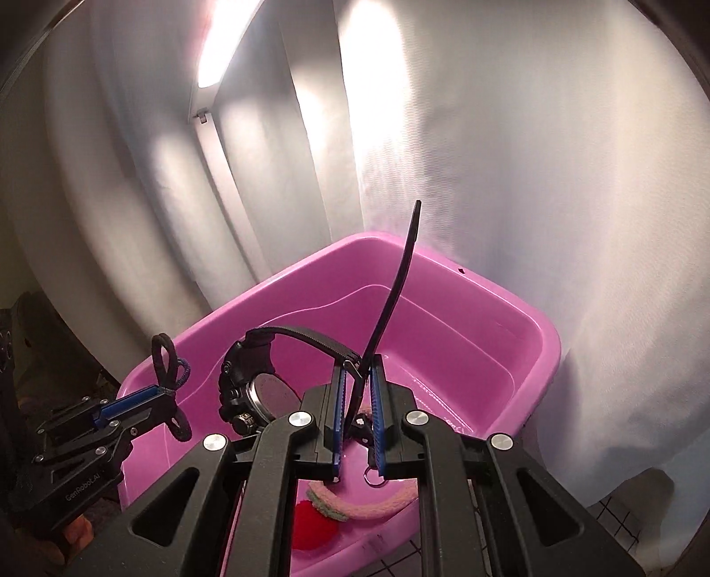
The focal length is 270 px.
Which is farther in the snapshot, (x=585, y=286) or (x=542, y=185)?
(x=542, y=185)

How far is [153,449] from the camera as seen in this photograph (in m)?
0.186

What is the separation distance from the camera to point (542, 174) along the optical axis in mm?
159

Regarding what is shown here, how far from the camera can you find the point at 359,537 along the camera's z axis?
21.9 cm

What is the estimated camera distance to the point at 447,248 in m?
0.242

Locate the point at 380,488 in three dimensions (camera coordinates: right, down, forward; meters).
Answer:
(0.027, 0.213, 0.260)

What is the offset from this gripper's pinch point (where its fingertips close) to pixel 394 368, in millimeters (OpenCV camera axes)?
(53, 58, 255)

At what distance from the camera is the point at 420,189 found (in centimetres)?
21.1

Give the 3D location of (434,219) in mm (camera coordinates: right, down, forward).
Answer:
(69, -73, 227)

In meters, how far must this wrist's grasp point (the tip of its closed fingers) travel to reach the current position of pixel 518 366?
0.152

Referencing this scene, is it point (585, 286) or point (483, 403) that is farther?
point (483, 403)

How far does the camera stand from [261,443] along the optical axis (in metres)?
0.066

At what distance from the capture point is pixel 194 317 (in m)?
0.505

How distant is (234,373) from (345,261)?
0.711ft

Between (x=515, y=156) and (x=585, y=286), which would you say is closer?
(x=585, y=286)

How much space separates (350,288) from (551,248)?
238 millimetres

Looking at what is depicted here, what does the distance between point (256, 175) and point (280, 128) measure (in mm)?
89

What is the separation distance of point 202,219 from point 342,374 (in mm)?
387

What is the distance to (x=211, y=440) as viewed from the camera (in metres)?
0.064

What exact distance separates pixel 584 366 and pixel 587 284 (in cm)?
5.6

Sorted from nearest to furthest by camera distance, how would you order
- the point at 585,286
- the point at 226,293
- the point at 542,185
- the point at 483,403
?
the point at 585,286 < the point at 542,185 < the point at 483,403 < the point at 226,293

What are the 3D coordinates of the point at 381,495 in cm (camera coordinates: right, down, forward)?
(2.8, 21.8, 25.4)

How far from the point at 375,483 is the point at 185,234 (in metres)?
0.435

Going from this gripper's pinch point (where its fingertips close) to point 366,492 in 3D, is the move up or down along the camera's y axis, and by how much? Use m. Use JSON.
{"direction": "down", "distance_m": 0.181}

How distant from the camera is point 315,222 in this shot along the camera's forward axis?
1.599 ft

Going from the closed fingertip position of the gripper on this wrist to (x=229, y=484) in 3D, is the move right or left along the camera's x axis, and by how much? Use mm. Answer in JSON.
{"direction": "left", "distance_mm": 38}

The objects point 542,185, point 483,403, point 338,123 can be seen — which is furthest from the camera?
point 338,123
